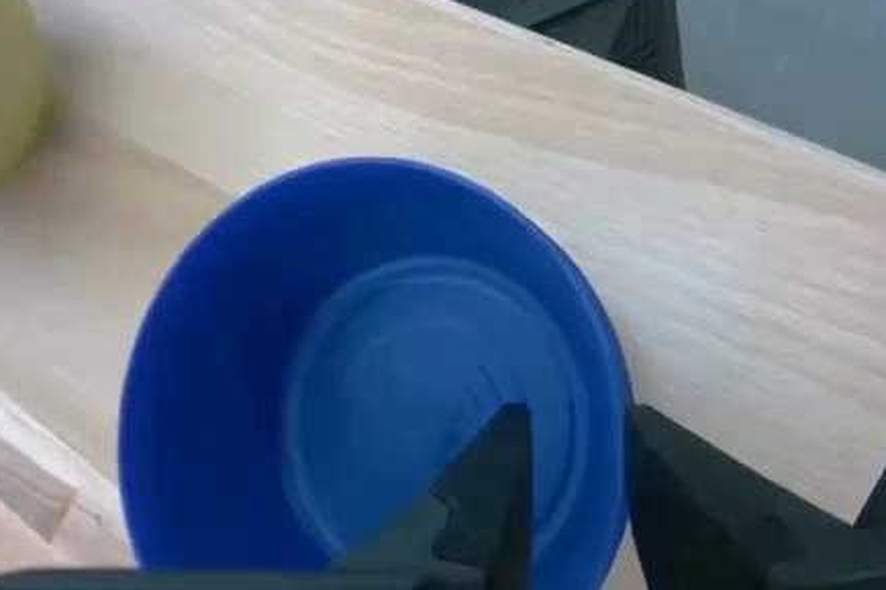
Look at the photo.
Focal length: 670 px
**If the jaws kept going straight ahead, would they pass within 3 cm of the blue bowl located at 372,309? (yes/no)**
no

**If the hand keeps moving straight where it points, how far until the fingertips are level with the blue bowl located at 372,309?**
about 7.0 cm

